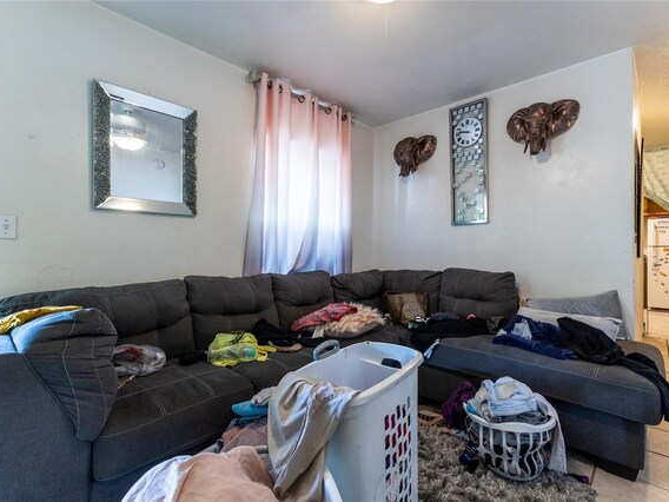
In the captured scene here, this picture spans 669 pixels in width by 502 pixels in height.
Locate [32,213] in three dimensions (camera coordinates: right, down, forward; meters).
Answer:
(-1.56, -0.19, 1.79)

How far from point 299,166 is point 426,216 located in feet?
4.59

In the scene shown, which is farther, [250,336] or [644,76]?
[644,76]

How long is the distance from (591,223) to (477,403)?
1771mm

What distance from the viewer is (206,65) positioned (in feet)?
7.98

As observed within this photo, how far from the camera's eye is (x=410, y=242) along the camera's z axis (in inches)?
141

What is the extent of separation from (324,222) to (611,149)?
2301 mm

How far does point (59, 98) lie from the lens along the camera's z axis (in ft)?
6.07

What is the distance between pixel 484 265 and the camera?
3035mm

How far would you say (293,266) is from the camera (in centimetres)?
289

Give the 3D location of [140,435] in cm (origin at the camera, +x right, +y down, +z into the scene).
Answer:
(-69, 66, 122)

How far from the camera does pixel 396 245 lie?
12.2 feet

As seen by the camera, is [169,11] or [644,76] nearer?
[169,11]

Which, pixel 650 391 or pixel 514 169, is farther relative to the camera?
pixel 514 169

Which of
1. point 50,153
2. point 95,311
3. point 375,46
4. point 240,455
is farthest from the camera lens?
point 375,46

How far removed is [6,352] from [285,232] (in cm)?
192

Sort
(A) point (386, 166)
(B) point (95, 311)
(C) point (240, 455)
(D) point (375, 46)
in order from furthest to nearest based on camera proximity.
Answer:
(A) point (386, 166) > (D) point (375, 46) > (B) point (95, 311) > (C) point (240, 455)

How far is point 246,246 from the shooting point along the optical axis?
2.64 meters

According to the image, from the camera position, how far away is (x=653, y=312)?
213 inches

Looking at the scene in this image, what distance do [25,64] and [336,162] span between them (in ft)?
7.15

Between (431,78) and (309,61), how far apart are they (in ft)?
3.33

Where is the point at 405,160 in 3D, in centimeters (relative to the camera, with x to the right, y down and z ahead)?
(75, -95, 351)

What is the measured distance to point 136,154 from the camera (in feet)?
6.92
